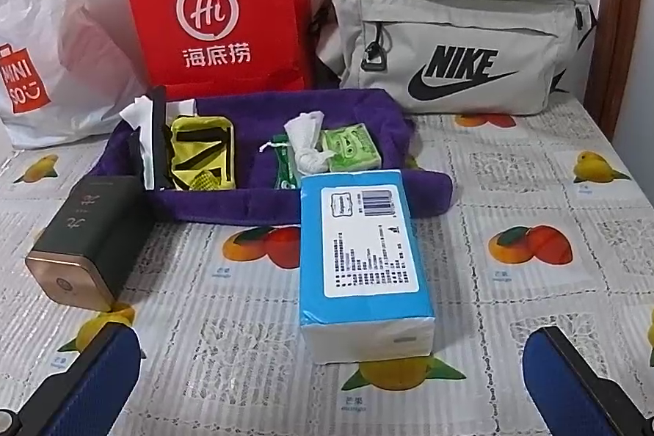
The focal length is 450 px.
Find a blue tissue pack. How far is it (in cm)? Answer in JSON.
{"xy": [365, 306], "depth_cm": 28.7}
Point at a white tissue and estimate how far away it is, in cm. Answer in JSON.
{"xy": [304, 131], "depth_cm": 48.3}
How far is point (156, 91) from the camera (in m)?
0.499
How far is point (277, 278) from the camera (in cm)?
38.5
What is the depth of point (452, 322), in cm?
33.5
